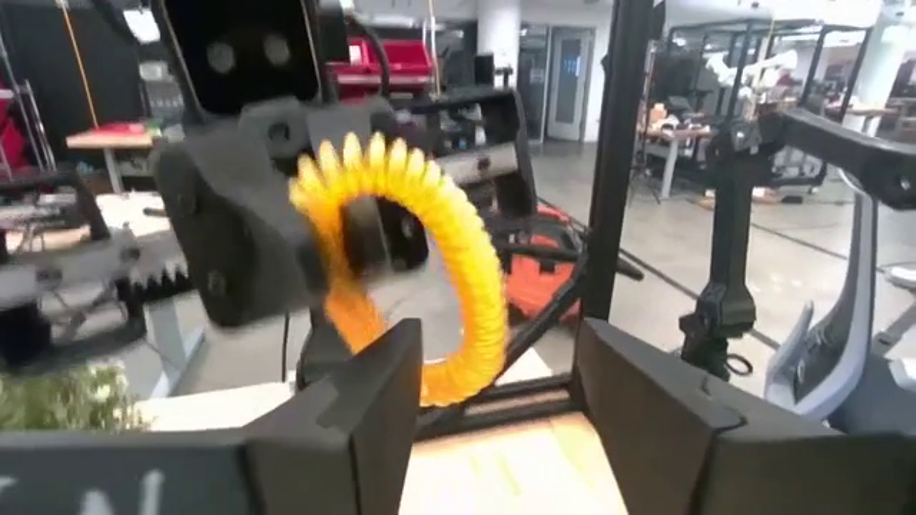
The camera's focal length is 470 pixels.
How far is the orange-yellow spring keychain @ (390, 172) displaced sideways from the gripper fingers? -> 2.4 cm left
